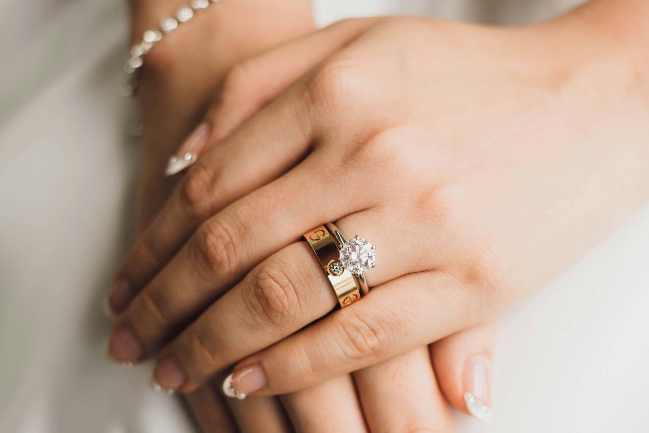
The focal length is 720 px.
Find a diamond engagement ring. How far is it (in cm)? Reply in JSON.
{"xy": [342, 261], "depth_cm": 16.5}
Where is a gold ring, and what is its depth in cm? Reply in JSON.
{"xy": [334, 265], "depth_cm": 16.6}
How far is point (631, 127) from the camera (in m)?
0.190
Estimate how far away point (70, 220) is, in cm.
21.5
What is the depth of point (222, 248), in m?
0.175
